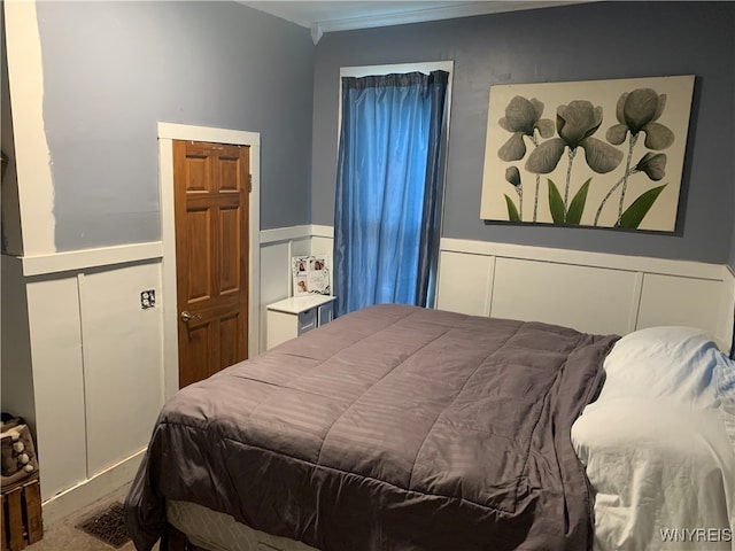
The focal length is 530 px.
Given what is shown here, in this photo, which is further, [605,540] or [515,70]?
[515,70]

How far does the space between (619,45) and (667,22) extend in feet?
0.79

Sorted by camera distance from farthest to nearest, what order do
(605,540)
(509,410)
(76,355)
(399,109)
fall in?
1. (399,109)
2. (76,355)
3. (509,410)
4. (605,540)

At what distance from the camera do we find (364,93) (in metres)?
3.58

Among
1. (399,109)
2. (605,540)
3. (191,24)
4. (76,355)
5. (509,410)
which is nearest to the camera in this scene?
(605,540)

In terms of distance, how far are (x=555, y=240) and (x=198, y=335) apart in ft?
7.20

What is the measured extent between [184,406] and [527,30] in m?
2.78

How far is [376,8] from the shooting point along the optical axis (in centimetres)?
331

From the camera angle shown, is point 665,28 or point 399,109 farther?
point 399,109

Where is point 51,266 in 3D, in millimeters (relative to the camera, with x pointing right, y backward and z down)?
(-1320, -2195, -36)

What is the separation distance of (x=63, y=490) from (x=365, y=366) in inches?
59.2

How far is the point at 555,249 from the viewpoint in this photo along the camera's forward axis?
125 inches

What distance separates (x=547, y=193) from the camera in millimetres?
3131

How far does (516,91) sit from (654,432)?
92.2 inches

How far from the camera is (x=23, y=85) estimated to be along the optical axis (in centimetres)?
205

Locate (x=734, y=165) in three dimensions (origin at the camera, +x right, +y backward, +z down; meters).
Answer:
(1.89, -2.71, -0.56)

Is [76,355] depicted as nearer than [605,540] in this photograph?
No

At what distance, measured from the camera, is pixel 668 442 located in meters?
1.32

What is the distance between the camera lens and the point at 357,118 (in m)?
3.63

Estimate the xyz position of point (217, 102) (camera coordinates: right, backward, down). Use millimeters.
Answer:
(-856, -3004, -987)

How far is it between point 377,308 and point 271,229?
100cm

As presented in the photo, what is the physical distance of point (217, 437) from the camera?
1714 millimetres

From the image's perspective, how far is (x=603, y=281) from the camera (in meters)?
3.07
